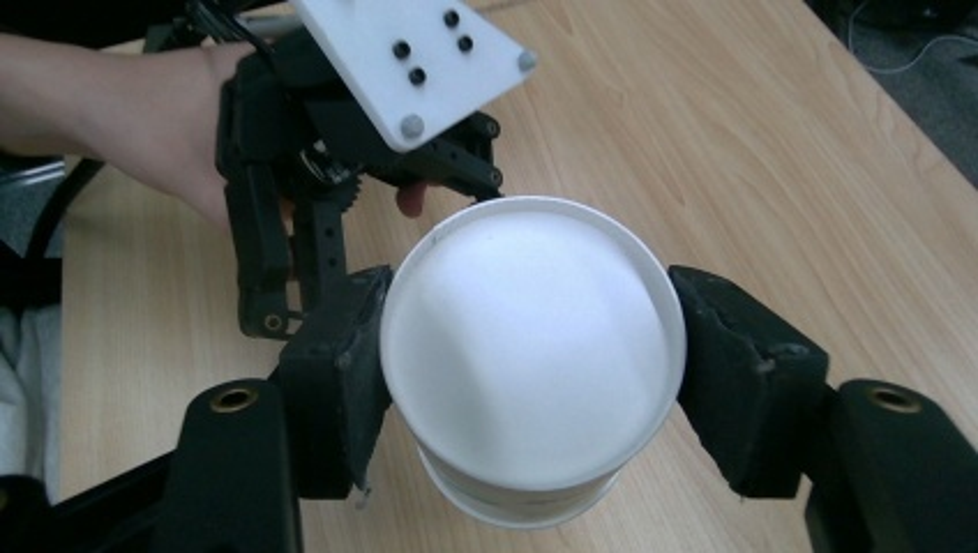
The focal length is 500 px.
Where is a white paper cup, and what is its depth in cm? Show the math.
Position in the image: (533, 330)
Endpoints: (404, 416), (674, 291)
Apparent size = √((674 - 404)² + (416 - 291)²) = 298 px
Physical size ≈ 5.0 cm
Distance from the camera = focal length × physical size / apparent size = 500 × 5.0 / 298 = 8.4 cm
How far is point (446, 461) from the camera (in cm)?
7.8
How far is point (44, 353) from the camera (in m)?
0.321
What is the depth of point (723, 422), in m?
0.079
